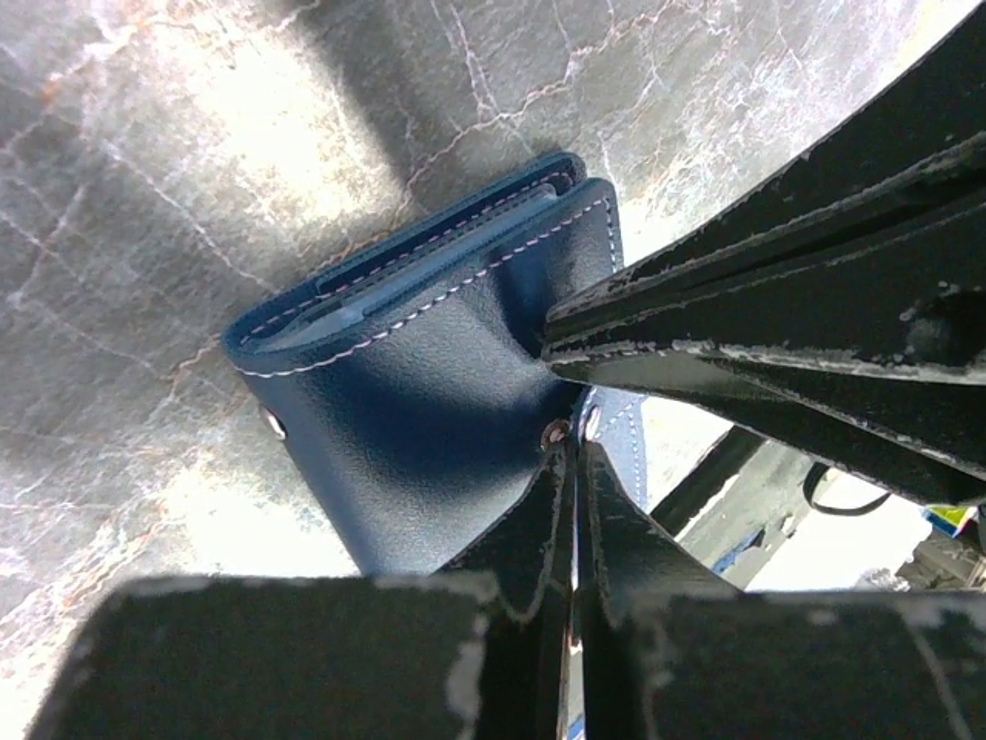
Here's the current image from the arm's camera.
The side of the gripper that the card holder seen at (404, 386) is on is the left.
